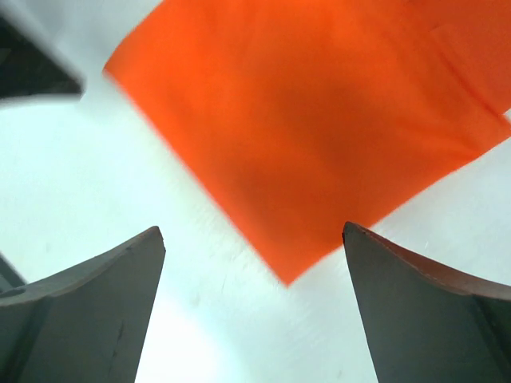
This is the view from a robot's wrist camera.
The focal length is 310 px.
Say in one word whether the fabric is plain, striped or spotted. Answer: plain
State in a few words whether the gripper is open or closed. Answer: The gripper is open
Along the approach direction, how far must the gripper still advance to reach the spot @ (320, 120) (inches)? Roughly is fine. Tell me briefly. Answer: 4 inches along the approach axis.
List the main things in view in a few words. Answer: orange cloth, white surface, gripper fingers, black object
Measure the sideways offset of the spot @ (320, 120) from the jaws. (Unit: inches) Roughly is fine. Tell me briefly. Answer: For the spot @ (320, 120): 2 inches to the right.
